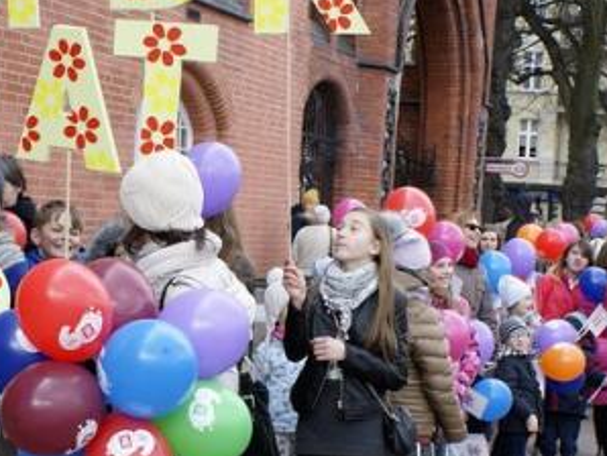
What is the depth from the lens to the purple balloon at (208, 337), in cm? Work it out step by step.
Edges: (185, 289), (235, 367)
Actual size across the line of sight ≈ 27.7 cm
Size in the image = sqrt((235 - 185)^2 + (367 - 289)^2) = 93 px
Focal length ≈ 1340 px
Distance = focal length * actual size / size in the image = 1340 * 27.7 / 93 = 399.1 cm
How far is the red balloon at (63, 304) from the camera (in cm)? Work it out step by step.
Edges: (63, 259), (63, 362)
Actual size across the line of sight ≈ 28.9 cm
Size in the image = 362 - 259 = 103 px
Distance = focal length * actual size / size in the image = 1340 * 28.9 / 103 = 376.0 cm
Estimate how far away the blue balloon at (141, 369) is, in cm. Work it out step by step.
Edges: (97, 368), (198, 367)
Actual size across the line of sight ≈ 28.6 cm
Size in the image = sqrt((198 - 97)^2 + (368 - 367)^2) = 101 px
Distance = focal length * actual size / size in the image = 1340 * 28.6 / 101 = 379.4 cm
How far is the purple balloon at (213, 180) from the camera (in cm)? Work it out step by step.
Edges: (205, 141), (222, 214)
Actual size across the line of sight ≈ 26.2 cm
Size in the image = sqrt((222 - 205)^2 + (214 - 141)^2) = 75 px
Distance = focal length * actual size / size in the image = 1340 * 26.2 / 75 = 468.1 cm
